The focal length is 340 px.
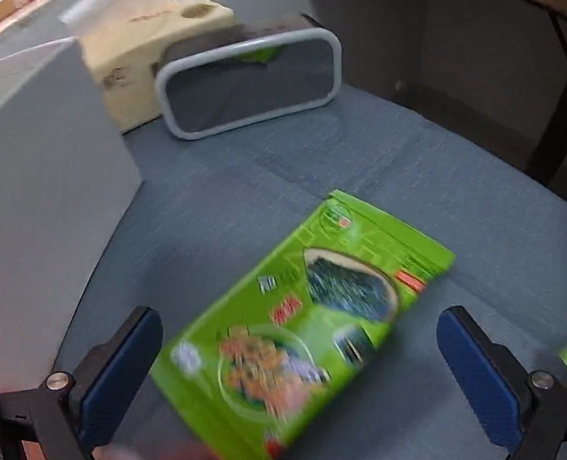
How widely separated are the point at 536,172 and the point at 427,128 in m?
0.76

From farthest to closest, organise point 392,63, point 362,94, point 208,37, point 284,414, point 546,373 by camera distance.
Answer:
point 392,63
point 362,94
point 208,37
point 284,414
point 546,373

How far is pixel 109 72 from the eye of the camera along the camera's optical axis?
215mm

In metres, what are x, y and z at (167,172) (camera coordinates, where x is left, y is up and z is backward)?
(0.085, 0.041, -0.232)

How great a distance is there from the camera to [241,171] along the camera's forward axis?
0.22 m

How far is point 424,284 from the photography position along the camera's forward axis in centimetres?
15.1

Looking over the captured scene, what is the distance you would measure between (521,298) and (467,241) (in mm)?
48

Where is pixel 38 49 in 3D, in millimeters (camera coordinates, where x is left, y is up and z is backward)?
(154, 107, -142)

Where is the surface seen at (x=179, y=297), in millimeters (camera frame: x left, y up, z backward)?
(57, -38, -176)

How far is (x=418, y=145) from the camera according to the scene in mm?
223

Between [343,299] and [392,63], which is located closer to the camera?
[343,299]

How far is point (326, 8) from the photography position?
0.59 metres

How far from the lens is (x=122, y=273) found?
0.617 feet

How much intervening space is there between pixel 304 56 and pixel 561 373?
0.860ft

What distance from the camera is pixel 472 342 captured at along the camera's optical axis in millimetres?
83

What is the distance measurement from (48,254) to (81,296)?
40 millimetres

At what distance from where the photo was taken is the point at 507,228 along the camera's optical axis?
0.18m

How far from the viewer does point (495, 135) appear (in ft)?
3.38

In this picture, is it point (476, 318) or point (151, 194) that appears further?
point (151, 194)

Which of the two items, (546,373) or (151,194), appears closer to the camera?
(546,373)

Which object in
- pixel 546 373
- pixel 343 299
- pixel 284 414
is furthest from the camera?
pixel 343 299

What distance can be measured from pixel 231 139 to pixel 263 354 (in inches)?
6.47

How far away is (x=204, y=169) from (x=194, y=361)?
0.14 m
